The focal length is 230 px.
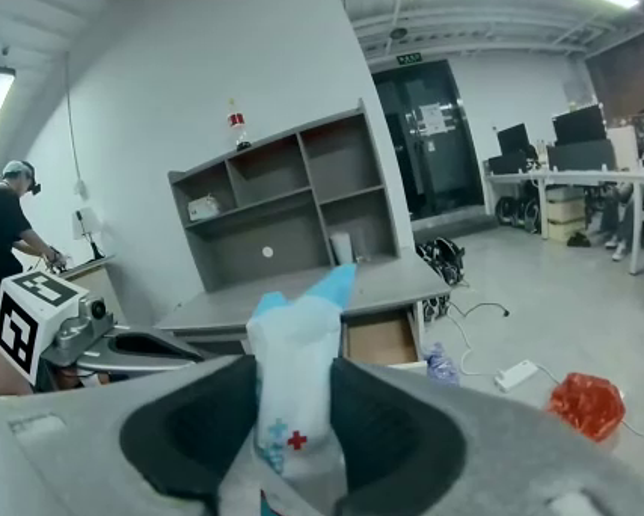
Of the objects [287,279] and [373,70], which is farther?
[373,70]

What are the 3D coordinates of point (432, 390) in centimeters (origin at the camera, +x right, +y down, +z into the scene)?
(3.4, 4.0, 6.2)

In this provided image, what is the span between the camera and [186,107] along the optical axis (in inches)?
34.04

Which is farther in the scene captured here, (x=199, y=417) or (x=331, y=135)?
(x=331, y=135)

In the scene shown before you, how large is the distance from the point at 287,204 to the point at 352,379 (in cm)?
93.0

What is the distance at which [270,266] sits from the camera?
1.06 meters

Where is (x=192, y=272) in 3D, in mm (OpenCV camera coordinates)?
(-694, 84, 1102)

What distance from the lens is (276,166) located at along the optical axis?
3.005ft

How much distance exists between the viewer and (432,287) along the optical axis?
57.3 cm

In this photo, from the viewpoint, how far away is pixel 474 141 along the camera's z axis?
2.96m

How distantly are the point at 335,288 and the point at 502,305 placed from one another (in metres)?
1.89

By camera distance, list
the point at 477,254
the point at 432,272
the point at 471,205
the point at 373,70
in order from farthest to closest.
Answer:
the point at 471,205
the point at 373,70
the point at 477,254
the point at 432,272

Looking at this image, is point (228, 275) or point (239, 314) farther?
point (228, 275)

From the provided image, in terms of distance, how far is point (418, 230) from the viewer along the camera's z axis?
3354 mm

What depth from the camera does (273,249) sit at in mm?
1032

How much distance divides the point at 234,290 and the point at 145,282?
0.73 m

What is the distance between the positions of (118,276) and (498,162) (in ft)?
14.28

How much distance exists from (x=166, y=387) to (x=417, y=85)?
4.18 meters

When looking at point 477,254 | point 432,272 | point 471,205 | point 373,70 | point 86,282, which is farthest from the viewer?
point 471,205

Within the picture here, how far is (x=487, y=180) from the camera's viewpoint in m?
2.99

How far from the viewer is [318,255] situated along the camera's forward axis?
1.01 metres

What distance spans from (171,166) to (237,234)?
51.5 cm

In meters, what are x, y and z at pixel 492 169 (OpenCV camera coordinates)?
(2.521, -1.244, 2.815)
